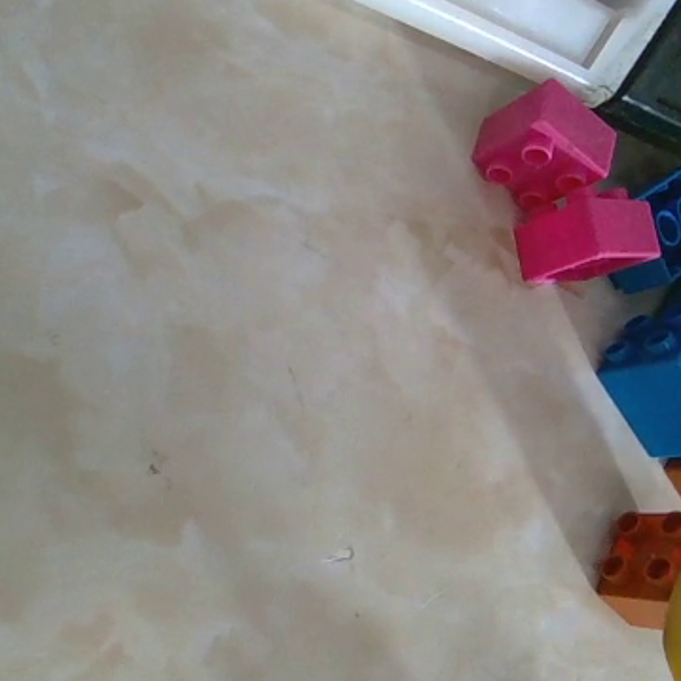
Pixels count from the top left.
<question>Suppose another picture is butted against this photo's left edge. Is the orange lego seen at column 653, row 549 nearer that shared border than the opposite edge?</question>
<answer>No.</answer>
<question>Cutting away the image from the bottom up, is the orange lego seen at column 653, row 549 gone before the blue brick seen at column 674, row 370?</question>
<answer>Yes.</answer>
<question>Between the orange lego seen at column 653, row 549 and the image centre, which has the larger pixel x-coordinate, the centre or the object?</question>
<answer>The object.</answer>
